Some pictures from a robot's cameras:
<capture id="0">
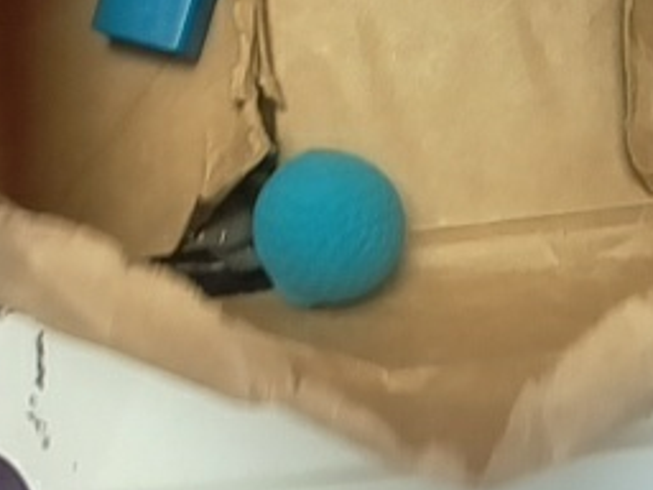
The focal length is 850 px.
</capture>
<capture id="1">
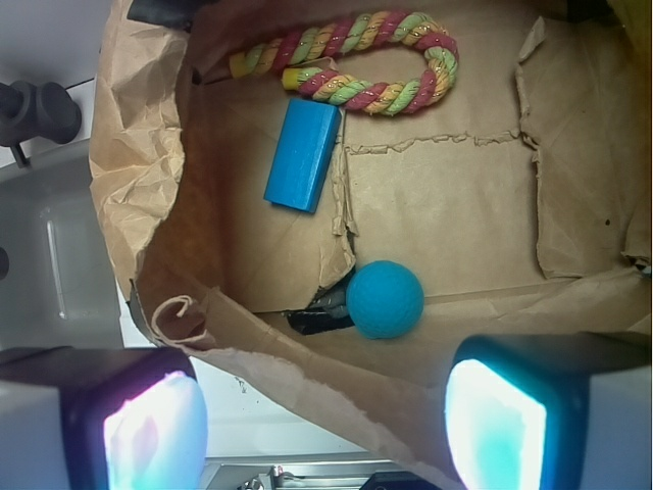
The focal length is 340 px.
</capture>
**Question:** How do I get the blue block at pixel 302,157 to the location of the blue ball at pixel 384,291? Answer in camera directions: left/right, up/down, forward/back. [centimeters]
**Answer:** Right 4.2 centimeters, down 7.4 centimeters and back 2.2 centimeters

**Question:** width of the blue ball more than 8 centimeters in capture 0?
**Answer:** No

